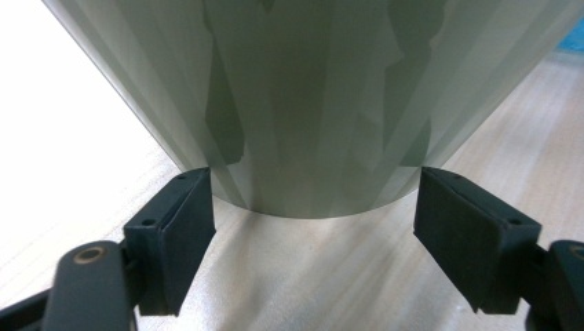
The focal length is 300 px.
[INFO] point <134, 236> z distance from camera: 6 centimetres
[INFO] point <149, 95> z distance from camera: 8 centimetres
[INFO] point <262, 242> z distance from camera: 12 centimetres
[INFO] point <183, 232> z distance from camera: 7 centimetres
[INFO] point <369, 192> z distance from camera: 11 centimetres
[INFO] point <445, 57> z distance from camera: 6 centimetres
